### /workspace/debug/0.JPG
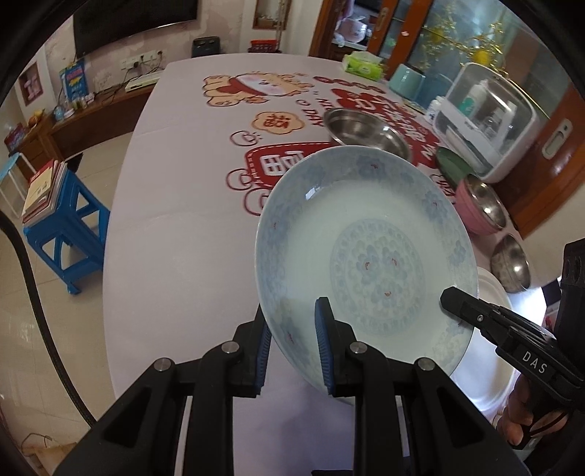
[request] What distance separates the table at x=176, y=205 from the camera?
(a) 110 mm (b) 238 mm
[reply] b
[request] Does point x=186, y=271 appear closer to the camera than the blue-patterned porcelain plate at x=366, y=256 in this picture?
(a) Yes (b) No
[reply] b
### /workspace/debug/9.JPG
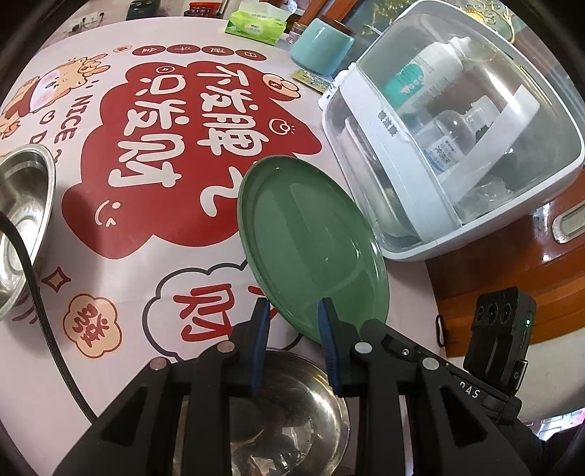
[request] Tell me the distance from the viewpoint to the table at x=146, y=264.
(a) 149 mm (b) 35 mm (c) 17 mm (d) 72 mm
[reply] a
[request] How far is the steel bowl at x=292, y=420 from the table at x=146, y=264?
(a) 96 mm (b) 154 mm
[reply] b
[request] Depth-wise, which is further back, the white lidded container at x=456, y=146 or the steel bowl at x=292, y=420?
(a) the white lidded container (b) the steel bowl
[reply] a
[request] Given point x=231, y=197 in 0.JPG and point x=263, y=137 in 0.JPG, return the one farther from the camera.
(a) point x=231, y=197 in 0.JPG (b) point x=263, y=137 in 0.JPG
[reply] b
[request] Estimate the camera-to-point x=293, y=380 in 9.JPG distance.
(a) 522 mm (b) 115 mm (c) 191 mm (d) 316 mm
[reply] b
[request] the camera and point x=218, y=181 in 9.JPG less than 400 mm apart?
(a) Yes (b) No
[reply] a
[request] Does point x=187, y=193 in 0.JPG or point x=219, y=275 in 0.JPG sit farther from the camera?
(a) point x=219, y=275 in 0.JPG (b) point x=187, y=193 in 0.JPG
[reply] b
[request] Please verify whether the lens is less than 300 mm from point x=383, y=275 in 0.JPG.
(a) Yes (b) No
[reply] a
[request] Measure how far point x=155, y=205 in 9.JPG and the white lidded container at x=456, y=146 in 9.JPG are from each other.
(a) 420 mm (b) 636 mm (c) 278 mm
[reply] c
